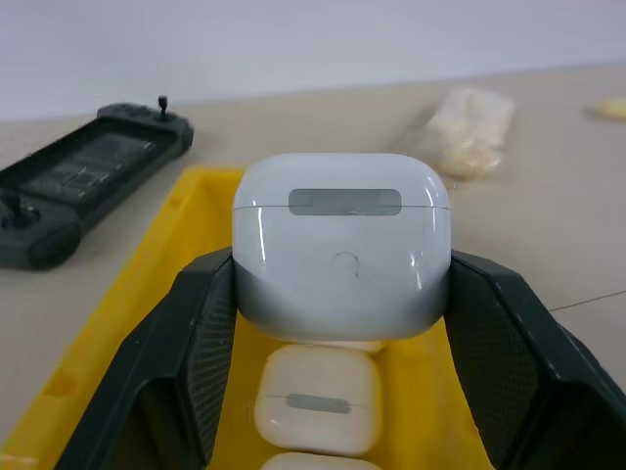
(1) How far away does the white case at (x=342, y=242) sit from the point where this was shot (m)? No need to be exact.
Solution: 0.09m.
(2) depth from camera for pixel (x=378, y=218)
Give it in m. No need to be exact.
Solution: 0.09m.
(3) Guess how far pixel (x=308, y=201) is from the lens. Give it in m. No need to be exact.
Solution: 0.09m.
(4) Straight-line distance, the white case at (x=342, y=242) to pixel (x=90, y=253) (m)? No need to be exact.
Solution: 0.26m.
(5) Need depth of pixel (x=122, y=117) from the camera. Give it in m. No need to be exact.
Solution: 0.40m.
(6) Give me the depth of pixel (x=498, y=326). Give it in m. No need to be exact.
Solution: 0.07m.
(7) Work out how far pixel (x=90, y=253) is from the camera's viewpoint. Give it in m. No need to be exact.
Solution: 0.28m.
